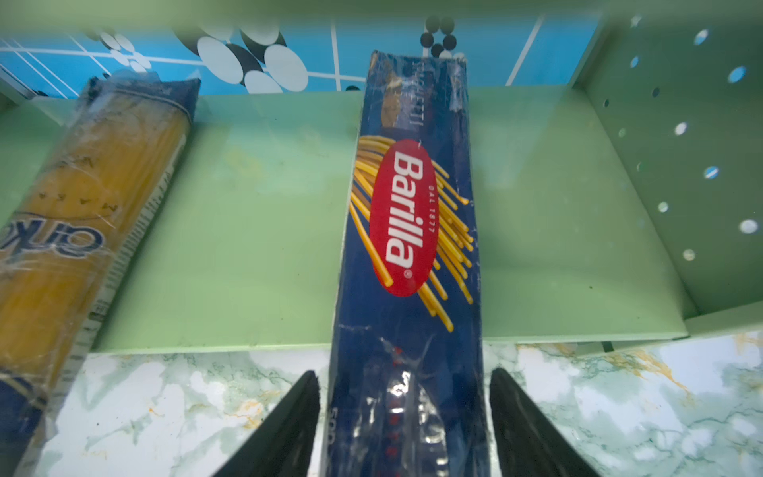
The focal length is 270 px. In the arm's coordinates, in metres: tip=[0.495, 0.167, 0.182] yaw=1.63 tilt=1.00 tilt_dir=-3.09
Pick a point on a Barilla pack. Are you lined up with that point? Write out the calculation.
Barilla pack: at (406, 398)
Going straight down, the gripper lands at: (396, 385)
Error right in the image ≈ 0.003 m
Error up in the image ≈ -0.004 m
Image right, in the arm's axes = (cos(yaw), sin(yaw)) = (cos(1.63), sin(1.63)) = (-0.059, 0.998)
Image up, in the arm's axes = (-sin(yaw), cos(yaw)) = (-0.998, -0.059)
Move = error right × image right + error up × image up = 0.003 × (-0.059, 0.998) + (-0.004) × (-0.998, -0.059) = (0.004, 0.003) m
New position = tip + move = (0.495, 0.167) + (0.004, 0.003) = (0.499, 0.170) m
Distance to move = √(0.004² + 0.003²) = 0.005 m
Lined up (within 0.02 m)? 0.005 < 0.02, so yes
